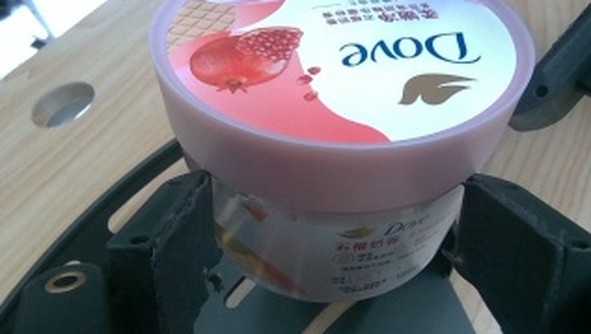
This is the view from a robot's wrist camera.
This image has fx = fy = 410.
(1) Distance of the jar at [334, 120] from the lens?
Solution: It's about 7.2 cm away.
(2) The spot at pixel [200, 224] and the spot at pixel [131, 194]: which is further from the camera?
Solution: The spot at pixel [131, 194] is further.
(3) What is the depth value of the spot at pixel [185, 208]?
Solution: It's about 7.9 cm away.
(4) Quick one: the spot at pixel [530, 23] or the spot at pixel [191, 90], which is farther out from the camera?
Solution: My answer is the spot at pixel [530, 23].
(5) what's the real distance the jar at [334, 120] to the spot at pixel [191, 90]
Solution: It comes to 3.0 cm.
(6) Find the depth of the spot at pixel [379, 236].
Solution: Maybe 8.7 cm.
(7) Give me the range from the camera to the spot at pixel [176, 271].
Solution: Roughly 7.2 cm from the viewpoint.
